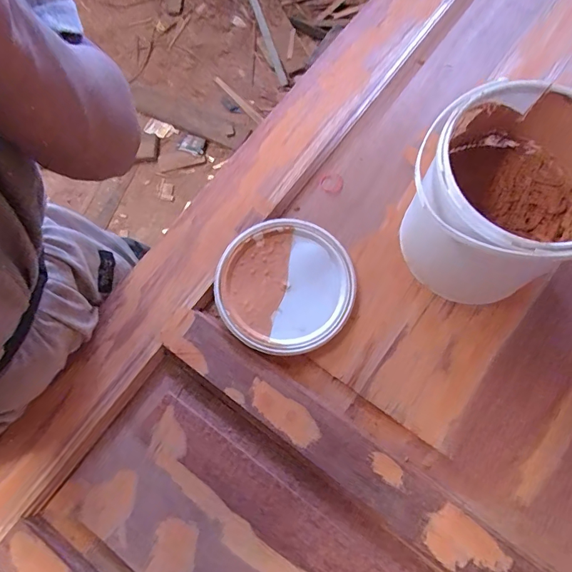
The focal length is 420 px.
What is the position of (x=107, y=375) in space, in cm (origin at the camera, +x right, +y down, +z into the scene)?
(-23.0, 11.5, 54.9)

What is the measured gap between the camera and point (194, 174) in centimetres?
166.5

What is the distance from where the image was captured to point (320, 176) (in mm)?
624

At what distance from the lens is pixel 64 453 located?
52.6 centimetres

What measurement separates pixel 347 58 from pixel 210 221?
36.2 centimetres

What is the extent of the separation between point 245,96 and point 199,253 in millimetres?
1386

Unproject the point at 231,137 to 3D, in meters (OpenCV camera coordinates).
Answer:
(-0.215, -0.587, 1.682)

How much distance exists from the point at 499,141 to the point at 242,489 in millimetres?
508

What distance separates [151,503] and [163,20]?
7.131ft

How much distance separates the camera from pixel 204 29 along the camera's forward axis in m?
1.926

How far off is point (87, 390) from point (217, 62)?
1.744 metres

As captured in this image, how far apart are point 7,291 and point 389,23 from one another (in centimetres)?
64.2

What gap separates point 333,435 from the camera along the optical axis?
19.67 inches

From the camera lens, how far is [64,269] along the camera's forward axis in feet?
1.540

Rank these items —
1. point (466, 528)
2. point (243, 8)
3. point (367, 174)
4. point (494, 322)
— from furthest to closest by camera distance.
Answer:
point (243, 8), point (367, 174), point (494, 322), point (466, 528)

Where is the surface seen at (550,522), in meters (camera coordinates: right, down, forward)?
(0.293, 0.263, 0.471)

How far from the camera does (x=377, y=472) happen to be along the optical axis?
484 mm

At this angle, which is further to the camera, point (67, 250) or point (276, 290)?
point (276, 290)

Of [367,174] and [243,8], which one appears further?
[243,8]

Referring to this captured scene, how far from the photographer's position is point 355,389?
52.4 centimetres

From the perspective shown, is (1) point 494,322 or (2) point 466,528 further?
(1) point 494,322

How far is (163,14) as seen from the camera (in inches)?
79.12

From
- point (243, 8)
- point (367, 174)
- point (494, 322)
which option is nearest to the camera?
point (494, 322)
